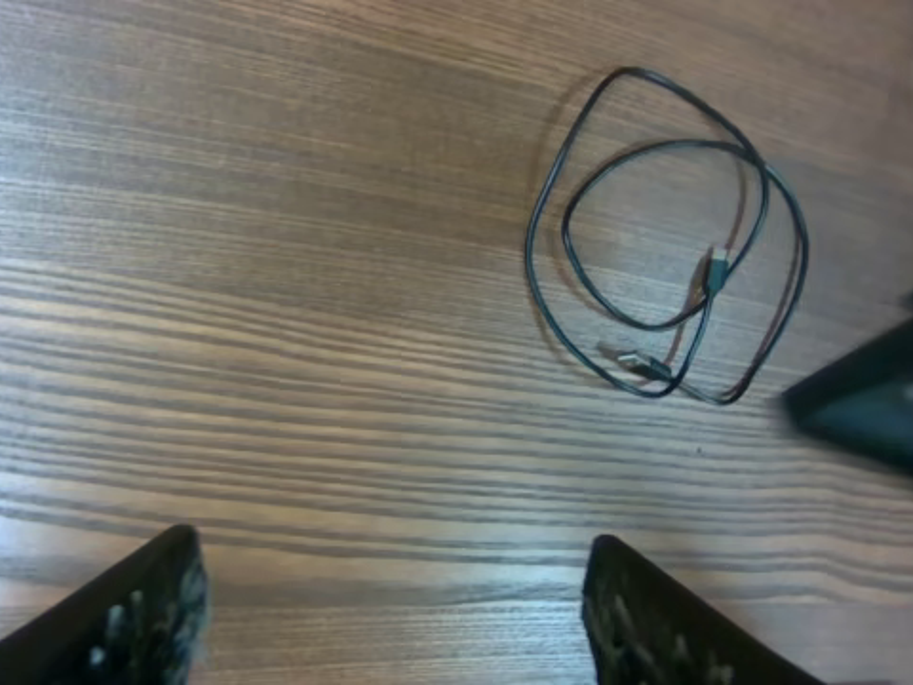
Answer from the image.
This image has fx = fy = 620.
[request] How far apart sideways are the gripper tips and the small plug near [636, 360], and in what direction?
1: left 0.125 metres
2: right 0.125 metres
[reply] 2
[request] How far must the end effector move forward until its tips are level with the small plug near [636, 360]?
1: 0.138 metres
2: 0.221 metres
[reply] 2
